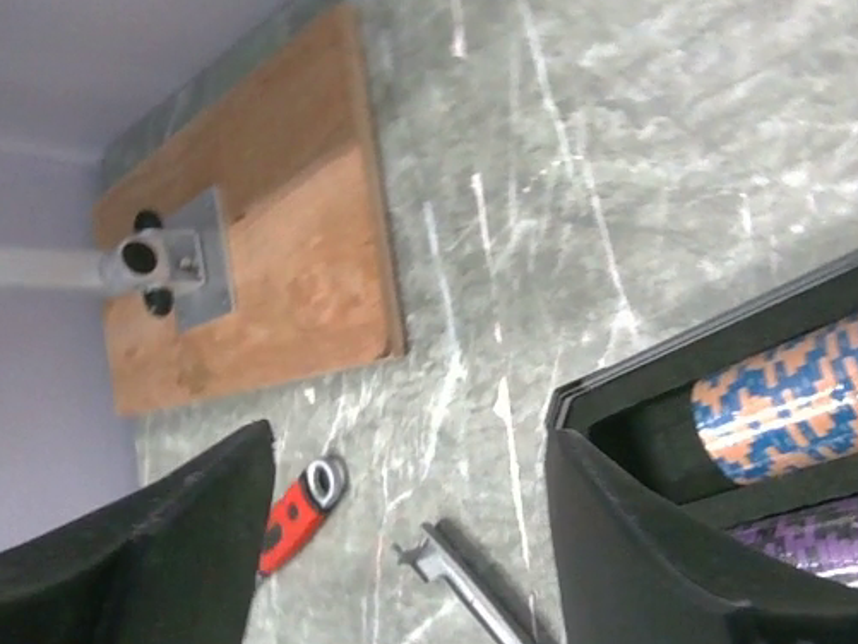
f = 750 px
Prompt: How far must I push the gripper forward so the fingertips line up with the wooden board at column 278, row 144?
1) 35.1 cm
2) 73.9 cm
3) 327.6 cm
4) 155.6 cm
Response: 1

Prompt: Robot, is the red-handled adjustable wrench at column 317, row 488 under 20 cm from your finger tips?
1) No
2) Yes
Response: 1

Prompt: Which way should I jog the tool to line it up with the wooden board at column 278, row 144, left or right?
1) left
2) right
Response: 1

